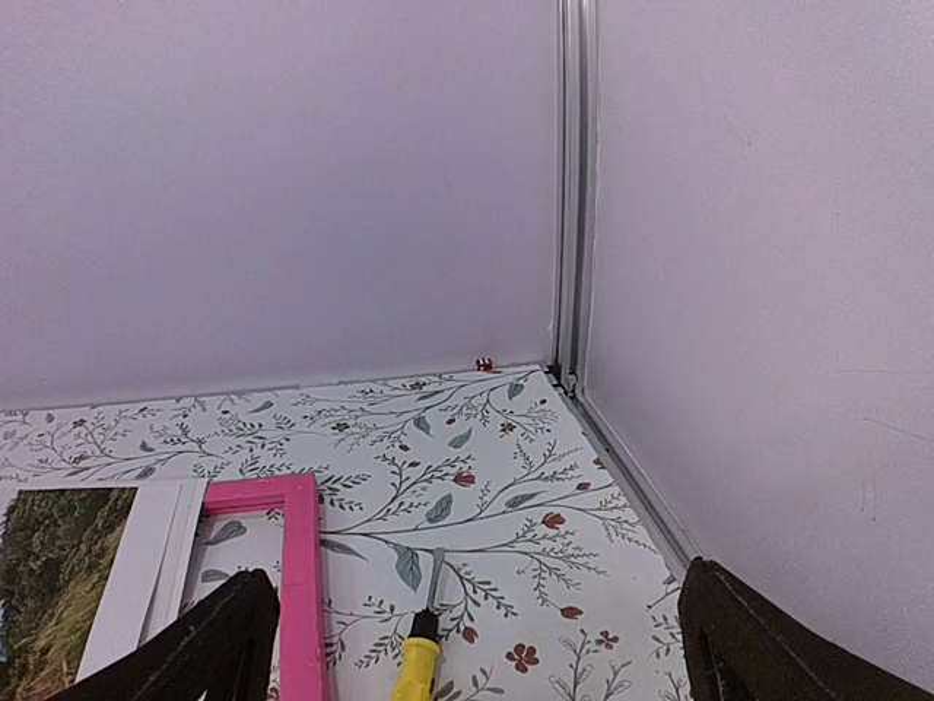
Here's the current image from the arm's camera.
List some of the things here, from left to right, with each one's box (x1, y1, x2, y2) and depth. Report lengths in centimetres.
pink frame: [203, 475, 330, 701]; 19.3 cm
yellow screwdriver: [393, 548, 445, 701]; 20.8 cm

